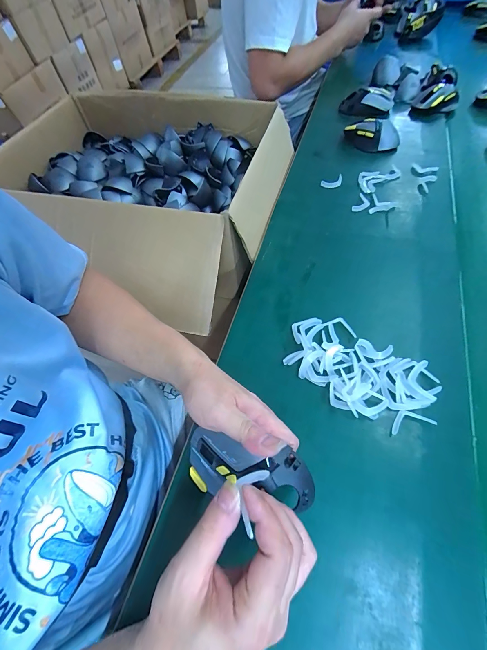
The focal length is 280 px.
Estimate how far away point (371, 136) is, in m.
0.551
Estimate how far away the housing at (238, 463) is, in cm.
25.1
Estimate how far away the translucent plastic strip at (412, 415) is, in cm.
31.6
